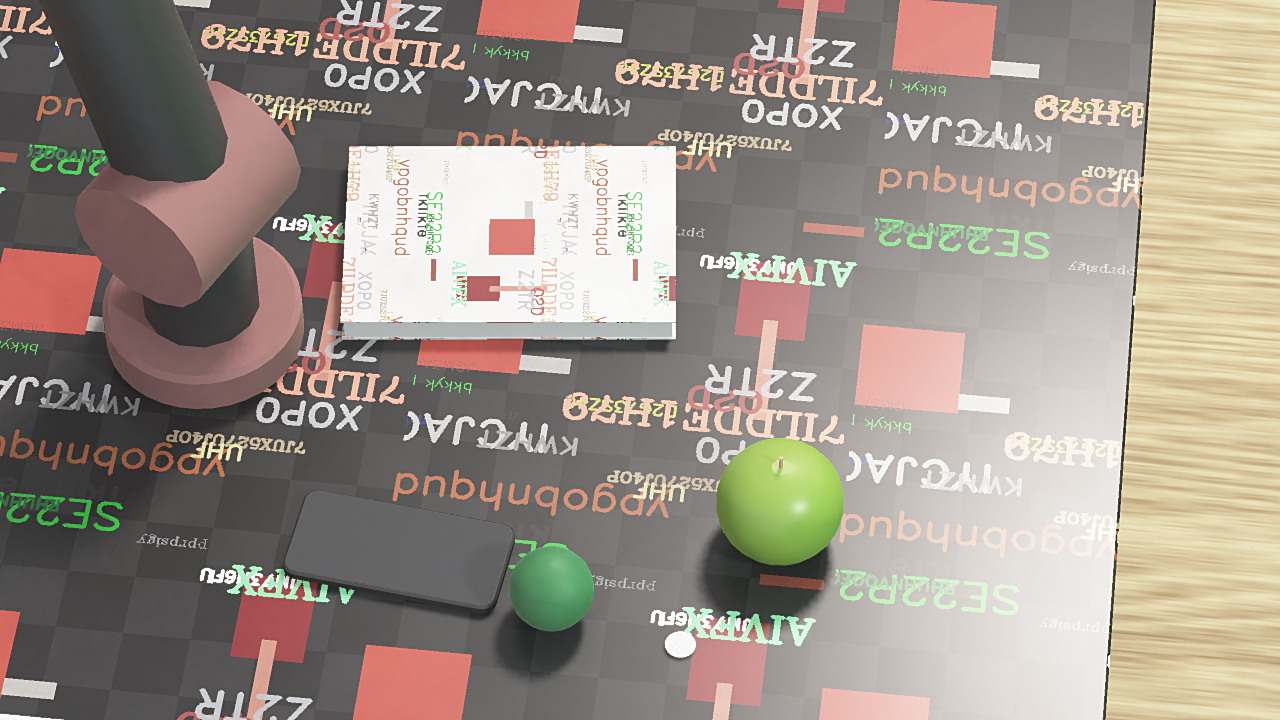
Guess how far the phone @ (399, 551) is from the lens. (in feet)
10 ft

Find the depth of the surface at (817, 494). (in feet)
10 ft

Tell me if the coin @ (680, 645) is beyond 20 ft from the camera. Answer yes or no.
no

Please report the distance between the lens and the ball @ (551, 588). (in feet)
10 ft

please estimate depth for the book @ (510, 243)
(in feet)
11 ft

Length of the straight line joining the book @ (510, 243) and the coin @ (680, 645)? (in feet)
1 ft

